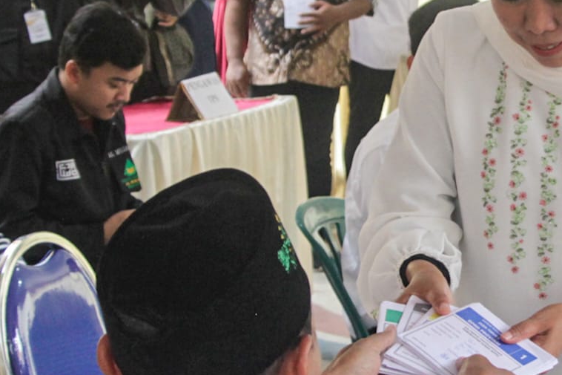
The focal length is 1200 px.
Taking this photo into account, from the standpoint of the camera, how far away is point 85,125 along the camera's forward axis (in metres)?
3.55

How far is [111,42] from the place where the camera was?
3397 millimetres

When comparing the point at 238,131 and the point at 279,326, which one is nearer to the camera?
the point at 279,326

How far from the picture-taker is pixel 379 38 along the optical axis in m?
6.07

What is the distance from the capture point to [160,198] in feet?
3.63

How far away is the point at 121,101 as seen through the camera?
3.52 metres

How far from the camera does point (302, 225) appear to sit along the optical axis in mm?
3139

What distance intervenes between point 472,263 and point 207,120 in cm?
263

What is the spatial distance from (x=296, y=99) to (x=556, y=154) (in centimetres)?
351

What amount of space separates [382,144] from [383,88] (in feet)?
10.4

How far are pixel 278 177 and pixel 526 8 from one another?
3247 millimetres

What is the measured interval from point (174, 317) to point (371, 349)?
1.88 ft

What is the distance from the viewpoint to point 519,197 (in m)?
1.78

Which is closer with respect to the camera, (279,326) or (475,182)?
(279,326)

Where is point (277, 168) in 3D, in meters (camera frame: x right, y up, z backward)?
(-0.01, 0.08, -4.92)

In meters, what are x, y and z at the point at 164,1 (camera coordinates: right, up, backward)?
(-0.46, 0.73, -4.76)

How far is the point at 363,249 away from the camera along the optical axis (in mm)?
1936

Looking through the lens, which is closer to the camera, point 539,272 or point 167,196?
point 167,196

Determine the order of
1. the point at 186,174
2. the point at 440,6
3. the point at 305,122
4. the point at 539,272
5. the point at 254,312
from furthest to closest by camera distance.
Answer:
1. the point at 305,122
2. the point at 186,174
3. the point at 440,6
4. the point at 539,272
5. the point at 254,312

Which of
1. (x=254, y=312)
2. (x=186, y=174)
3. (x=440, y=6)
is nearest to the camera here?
(x=254, y=312)

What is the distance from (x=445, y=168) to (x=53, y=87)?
184 centimetres

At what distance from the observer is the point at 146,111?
471 centimetres

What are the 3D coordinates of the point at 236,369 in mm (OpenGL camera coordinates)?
(-40, -164, -1081)
